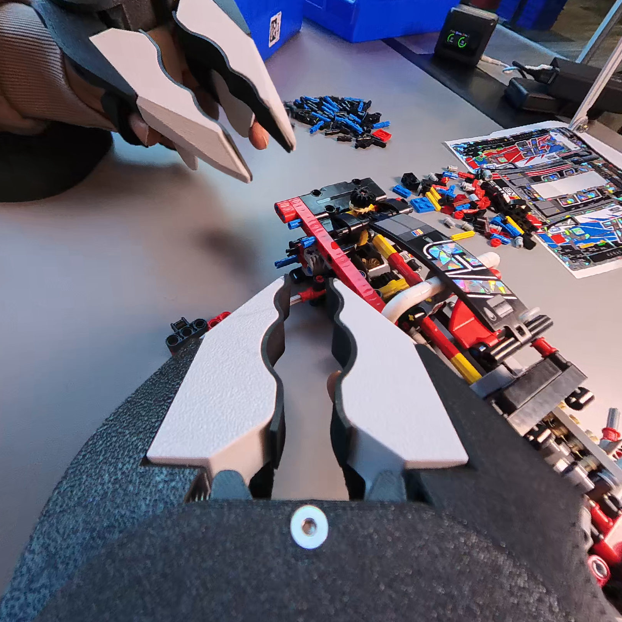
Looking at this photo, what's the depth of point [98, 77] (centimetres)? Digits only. 15.4
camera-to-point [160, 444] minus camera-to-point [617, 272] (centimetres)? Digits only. -19.7
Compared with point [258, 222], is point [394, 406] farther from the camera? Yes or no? No
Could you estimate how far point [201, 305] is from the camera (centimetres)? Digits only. 19.6
